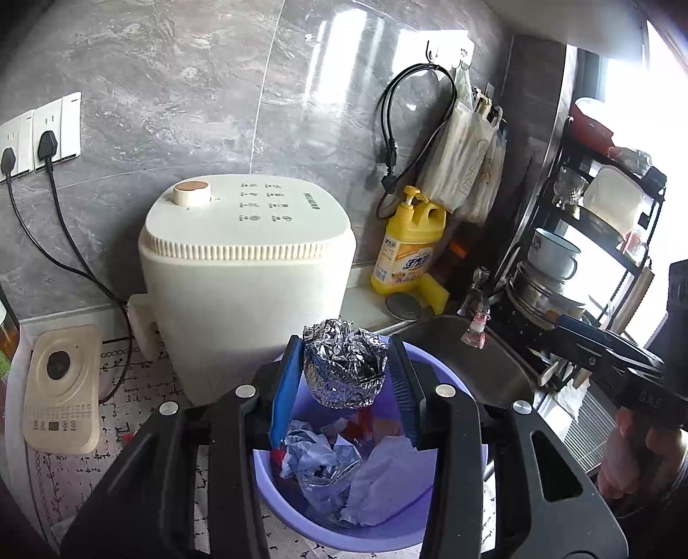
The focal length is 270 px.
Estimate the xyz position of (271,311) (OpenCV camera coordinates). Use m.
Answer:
(-0.056, 0.027, 0.201)

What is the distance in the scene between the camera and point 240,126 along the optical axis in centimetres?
30.3

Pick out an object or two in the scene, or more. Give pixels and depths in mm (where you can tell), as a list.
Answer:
- yellow detergent bottle (409, 245): 514 mm
- cream appliance (245, 275): 174 mm
- small cooker (60, 387)
- purple bin (280, 499): 114 mm
- crumpled foil ball (344, 370): 117 mm

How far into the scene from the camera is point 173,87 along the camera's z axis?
0.713 ft

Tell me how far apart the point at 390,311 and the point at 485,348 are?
264mm

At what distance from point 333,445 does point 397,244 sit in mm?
379

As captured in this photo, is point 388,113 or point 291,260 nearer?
point 291,260

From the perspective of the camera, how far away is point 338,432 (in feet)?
0.848

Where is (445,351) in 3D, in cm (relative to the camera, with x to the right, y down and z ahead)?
(26.3, 19.6, 62.8)

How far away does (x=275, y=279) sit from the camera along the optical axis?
0.186m

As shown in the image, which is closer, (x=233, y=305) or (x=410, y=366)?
(x=410, y=366)

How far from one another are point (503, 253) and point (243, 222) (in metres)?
0.618

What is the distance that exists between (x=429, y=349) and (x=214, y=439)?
25.14 inches

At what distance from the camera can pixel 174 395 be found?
0.948 ft

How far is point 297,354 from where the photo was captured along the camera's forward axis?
0.111 meters

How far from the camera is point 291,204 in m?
0.248

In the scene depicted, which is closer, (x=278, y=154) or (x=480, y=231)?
(x=278, y=154)

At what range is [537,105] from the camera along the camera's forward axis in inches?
16.86
